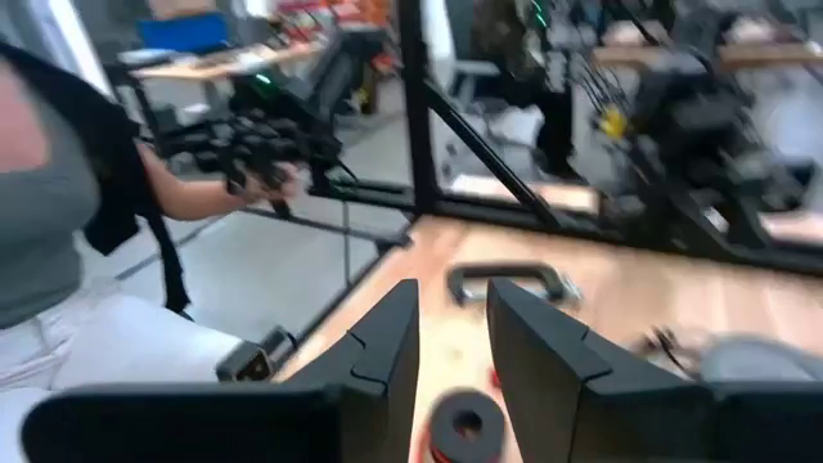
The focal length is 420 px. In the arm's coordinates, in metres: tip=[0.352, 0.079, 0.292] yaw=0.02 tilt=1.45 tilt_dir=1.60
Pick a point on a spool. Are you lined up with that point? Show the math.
Spool: pixel (467, 426)
Where the gripper would land if lowered straight down: below the picture
Error right in the picture ≈ 0.022 m
Error up in the picture ≈ 0.156 m
Picture right, in the arm's axes = (cos(yaw), sin(yaw)) = (cos(0.02), sin(0.02)) = (1.000, 0.020)
Picture up, in the arm's axes = (-sin(yaw), cos(yaw)) = (-0.020, 1.000)
Move = error right · picture right + error up · picture up = 0.022 · (1.000, 0.020) + 0.156 · (-0.020, 1.000) = (0.019, 0.156) m
Goal = tip + move = (0.352, 0.079) + (0.019, 0.156) = (0.371, 0.235) m
Distance to move = √(0.019² + 0.156²) = 0.157 m
Lined up (within 0.02 m)? 0.157 ≥ 0.02, so no
